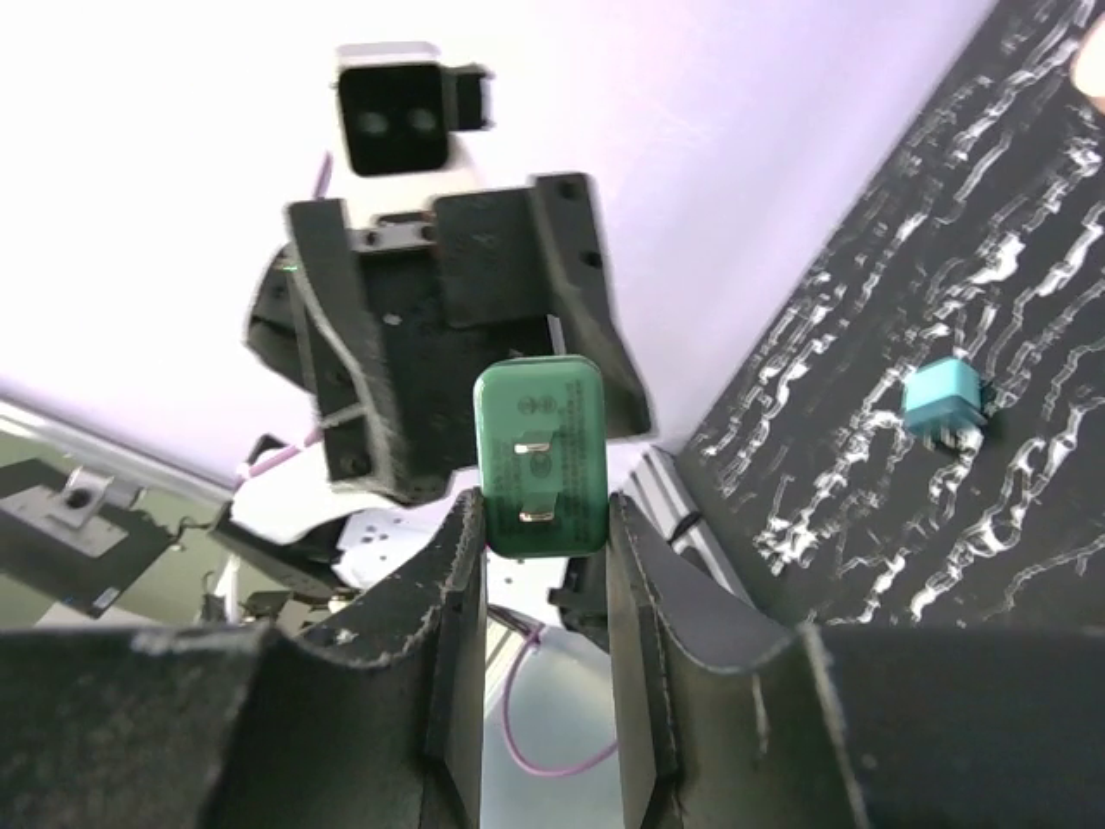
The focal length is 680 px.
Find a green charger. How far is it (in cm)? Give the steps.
Position in the image: (539, 405)
Edges: (536, 357), (548, 557)
Span in the image = √((548 − 536)² + (557 − 357)²) = 200 px
Physical span ≈ 4.1 cm
Depth = focal length × physical span / span in the image = 680 × 4.1 / 200 = 13.9 cm
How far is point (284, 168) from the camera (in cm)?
66.3
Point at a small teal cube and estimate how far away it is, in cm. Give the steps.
Position in the image: (941, 401)
Edges: (935, 364), (947, 430)
Span in the image = √((947 − 935)² + (430 − 364)²) = 67 px
Physical span ≈ 4.7 cm
Depth = focal length × physical span / span in the image = 680 × 4.7 / 67 = 47.7 cm
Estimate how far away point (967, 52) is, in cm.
63.9
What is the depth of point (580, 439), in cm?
13.6
